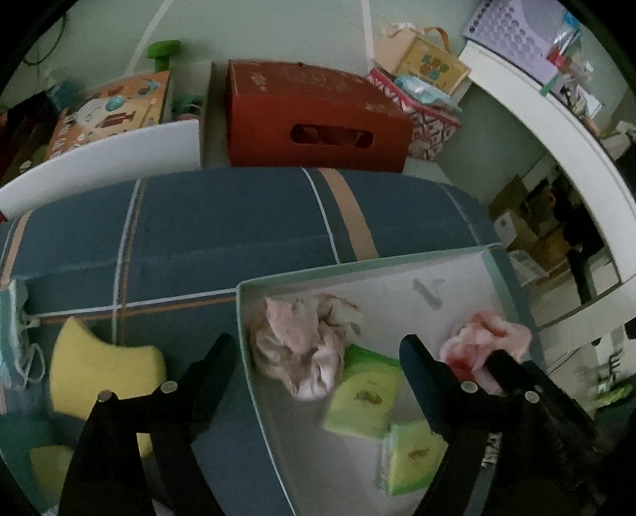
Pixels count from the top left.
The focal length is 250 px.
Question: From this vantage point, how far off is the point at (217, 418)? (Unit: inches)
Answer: Somewhere near 5.3 inches.

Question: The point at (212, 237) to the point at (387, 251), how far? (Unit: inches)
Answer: Roughly 6.6 inches.

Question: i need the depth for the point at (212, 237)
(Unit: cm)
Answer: Maybe 19.6 centimeters.

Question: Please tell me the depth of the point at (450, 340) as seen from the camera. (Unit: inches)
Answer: Close to 7.4 inches.

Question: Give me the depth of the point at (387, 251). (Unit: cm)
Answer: Looks like 24.1 centimeters.

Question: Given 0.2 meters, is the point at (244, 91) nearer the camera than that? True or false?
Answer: false

